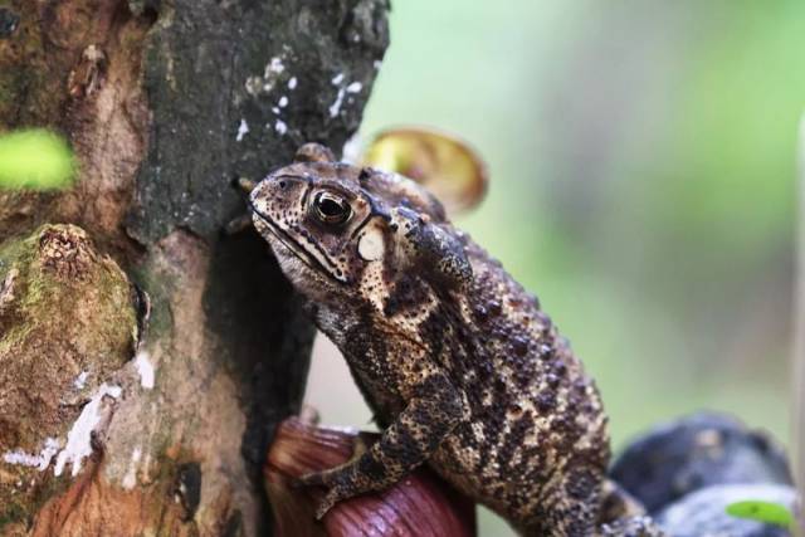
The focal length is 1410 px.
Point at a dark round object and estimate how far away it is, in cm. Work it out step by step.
Position in the image: (697, 459)
Edge pixels: (610, 470), (781, 449)
Apparent span = √((781 - 610)² + (470 - 449)²) = 172 px
Actual span ≈ 4.6 cm
Depth = focal length × actual span / apparent span = 1410 × 4.6 / 172 = 37.7 cm
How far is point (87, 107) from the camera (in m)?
0.242
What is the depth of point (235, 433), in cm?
26.2
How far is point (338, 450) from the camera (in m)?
0.263
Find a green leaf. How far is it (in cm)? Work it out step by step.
Position in the image: (762, 512)
Edge pixels: (727, 506), (793, 517)
Apparent span = √((793 - 727)² + (517 - 506)²) = 67 px
Actual span ≈ 1.4 cm
Depth = focal length × actual span / apparent span = 1410 × 1.4 / 67 = 29.5 cm
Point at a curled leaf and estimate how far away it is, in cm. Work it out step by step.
Position in the image: (432, 164)
Edge pixels: (375, 137), (486, 189)
Apparent span = √((486 - 375)² + (189 - 137)²) = 123 px
Actual span ≈ 2.6 cm
Depth = focal length × actual span / apparent span = 1410 × 2.6 / 123 = 29.8 cm
